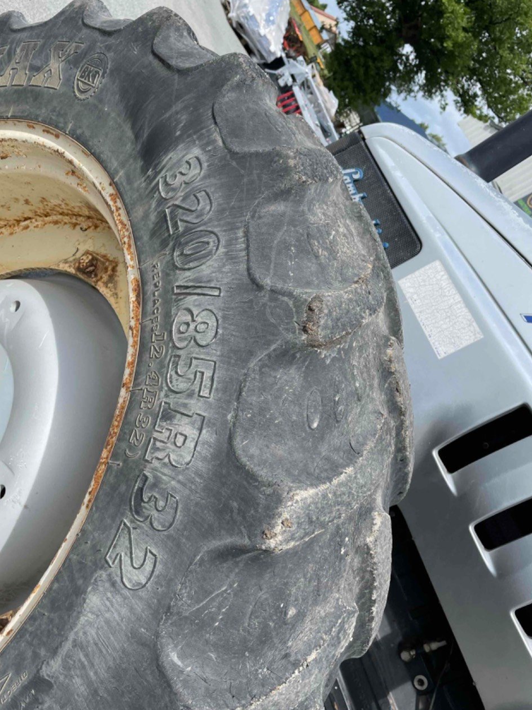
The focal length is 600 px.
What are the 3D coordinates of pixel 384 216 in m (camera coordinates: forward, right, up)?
(2.30, 0.45, 0.53)

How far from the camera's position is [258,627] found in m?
0.86

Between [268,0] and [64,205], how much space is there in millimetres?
10889

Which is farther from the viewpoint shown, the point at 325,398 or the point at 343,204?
the point at 343,204

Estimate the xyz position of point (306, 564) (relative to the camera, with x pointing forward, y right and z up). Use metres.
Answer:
(0.91, 0.06, -0.32)

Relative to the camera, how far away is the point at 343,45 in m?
13.3

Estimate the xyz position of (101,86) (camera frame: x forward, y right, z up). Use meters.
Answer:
(1.21, -0.33, 0.54)

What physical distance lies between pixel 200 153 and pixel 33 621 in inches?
31.9

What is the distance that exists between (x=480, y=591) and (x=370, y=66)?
13.7 metres

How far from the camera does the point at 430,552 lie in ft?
5.64

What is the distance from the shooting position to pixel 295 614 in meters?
0.90

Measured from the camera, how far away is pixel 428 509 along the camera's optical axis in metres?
1.73

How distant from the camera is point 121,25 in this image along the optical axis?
1.32 meters

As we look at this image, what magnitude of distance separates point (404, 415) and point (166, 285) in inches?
20.7

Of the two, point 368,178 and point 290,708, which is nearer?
point 290,708

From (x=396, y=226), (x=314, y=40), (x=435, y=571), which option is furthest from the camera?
(x=314, y=40)

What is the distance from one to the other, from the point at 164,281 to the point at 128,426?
25 cm

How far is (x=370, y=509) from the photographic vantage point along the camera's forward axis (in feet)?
3.47

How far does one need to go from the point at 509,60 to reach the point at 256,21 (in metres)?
5.28

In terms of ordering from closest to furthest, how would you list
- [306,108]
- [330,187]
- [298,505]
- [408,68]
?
[298,505] → [330,187] → [306,108] → [408,68]

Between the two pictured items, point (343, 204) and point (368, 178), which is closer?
point (343, 204)

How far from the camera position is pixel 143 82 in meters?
1.17

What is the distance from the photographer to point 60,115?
1225 mm
